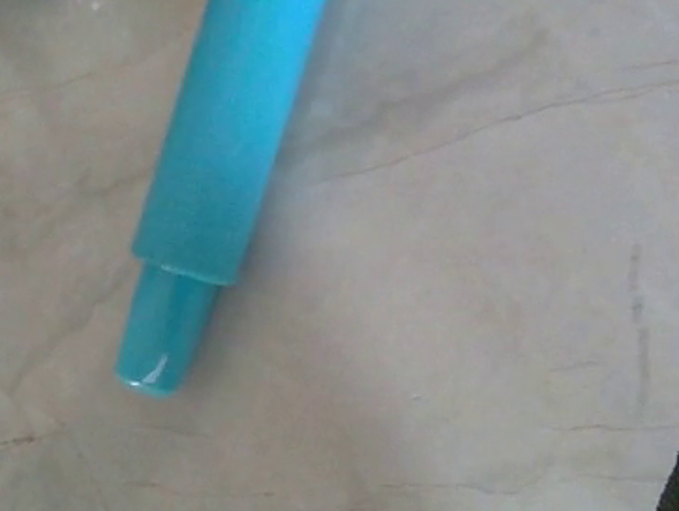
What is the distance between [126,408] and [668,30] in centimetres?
19.5

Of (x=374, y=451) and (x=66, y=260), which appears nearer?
(x=374, y=451)

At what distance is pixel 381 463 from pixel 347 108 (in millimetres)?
105

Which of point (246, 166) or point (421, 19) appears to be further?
point (421, 19)

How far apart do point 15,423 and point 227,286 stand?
8.4cm

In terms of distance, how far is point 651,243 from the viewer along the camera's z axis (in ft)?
0.670

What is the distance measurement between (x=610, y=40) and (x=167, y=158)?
131 millimetres

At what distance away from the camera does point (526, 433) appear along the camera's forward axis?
20.5 centimetres

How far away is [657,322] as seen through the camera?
202 mm

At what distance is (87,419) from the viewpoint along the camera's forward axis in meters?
0.230

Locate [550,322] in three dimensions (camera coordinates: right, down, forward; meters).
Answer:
(0.058, 0.018, 0.207)

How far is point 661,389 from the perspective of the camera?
20.0 cm

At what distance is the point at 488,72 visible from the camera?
0.218m

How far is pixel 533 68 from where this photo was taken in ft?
0.706

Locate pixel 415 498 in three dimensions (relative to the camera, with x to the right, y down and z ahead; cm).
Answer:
(2.1, 6.7, 20.9)

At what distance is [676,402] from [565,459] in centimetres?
3.2

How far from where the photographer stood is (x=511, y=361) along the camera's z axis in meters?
0.208

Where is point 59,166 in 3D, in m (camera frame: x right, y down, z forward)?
(-0.094, -0.030, 0.242)

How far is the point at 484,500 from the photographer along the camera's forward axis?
20.5cm

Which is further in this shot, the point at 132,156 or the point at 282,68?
the point at 132,156

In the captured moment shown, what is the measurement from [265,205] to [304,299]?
0.103 ft
